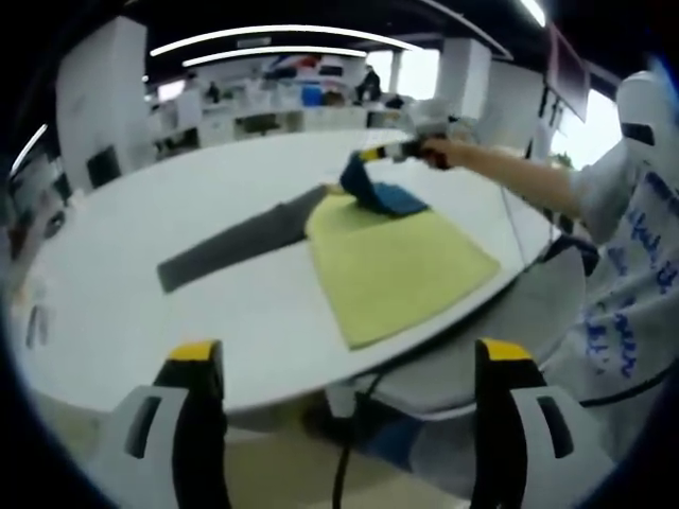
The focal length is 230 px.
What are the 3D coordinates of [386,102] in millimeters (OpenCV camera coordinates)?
(583, -2169, 2804)

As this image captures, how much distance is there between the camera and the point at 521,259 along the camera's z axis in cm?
44.7

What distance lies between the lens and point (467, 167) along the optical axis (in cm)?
34.7

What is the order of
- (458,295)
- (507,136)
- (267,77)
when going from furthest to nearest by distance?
(267,77)
(507,136)
(458,295)

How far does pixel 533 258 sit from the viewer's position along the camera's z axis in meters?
0.455

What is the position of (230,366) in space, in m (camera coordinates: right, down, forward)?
(-0.153, 0.154, 0.238)

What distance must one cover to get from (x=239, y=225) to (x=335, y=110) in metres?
2.376

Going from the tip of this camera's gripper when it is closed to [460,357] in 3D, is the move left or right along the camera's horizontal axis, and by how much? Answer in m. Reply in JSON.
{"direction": "right", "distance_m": 0.175}

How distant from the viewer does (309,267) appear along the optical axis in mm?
385

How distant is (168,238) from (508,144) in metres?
5.507

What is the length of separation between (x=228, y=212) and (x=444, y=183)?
0.690m

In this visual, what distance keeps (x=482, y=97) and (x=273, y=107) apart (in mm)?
4110

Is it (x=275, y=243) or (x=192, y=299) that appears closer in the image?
(x=192, y=299)

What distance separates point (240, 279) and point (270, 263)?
6.1 centimetres

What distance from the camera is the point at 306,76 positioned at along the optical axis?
4848 mm

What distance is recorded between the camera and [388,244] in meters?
0.444

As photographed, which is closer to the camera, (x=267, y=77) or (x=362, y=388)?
(x=362, y=388)

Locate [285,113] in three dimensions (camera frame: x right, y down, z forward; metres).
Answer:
(-0.882, -1.936, 2.745)

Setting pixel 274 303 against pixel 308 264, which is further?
pixel 308 264

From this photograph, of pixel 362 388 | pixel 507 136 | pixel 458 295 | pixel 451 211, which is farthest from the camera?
pixel 507 136

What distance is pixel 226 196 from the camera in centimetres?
55.1

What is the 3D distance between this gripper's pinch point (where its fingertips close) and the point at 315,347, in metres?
0.177

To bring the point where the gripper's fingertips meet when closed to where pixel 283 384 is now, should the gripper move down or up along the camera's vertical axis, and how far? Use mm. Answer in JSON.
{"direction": "down", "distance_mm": 116}

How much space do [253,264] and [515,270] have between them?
21.90 inches

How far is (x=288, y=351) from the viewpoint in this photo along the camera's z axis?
268mm

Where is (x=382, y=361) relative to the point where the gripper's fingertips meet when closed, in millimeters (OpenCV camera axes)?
(49, 98, 145)

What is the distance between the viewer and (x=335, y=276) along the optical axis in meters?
0.372
